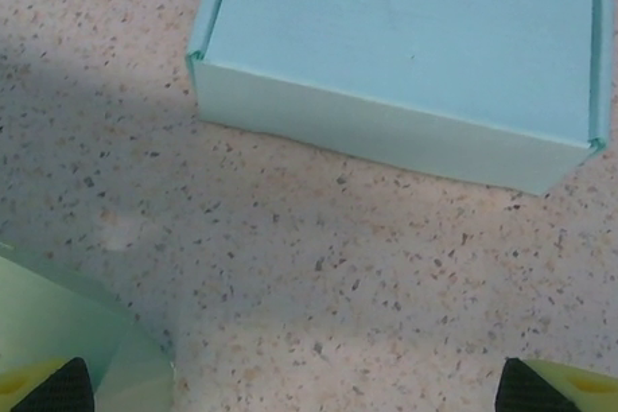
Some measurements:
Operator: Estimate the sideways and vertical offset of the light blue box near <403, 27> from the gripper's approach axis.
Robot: It's 1.6in to the right and 1.6in up.
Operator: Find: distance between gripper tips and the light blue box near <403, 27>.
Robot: It's 5.7in.
